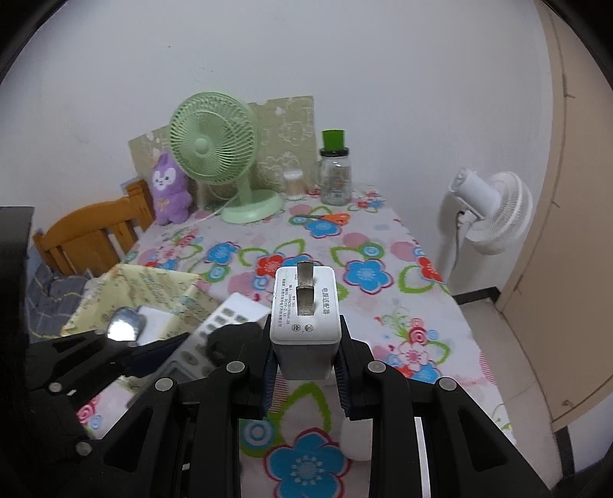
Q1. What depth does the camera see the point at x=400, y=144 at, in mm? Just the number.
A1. 601

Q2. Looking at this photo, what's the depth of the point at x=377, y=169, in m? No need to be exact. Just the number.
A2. 0.65

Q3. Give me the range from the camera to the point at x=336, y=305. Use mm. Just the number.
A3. 90

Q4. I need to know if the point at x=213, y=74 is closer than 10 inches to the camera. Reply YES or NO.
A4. NO

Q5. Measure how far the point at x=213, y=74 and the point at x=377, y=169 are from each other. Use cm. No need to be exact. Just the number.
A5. 56

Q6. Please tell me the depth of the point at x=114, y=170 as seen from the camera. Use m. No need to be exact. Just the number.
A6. 0.57

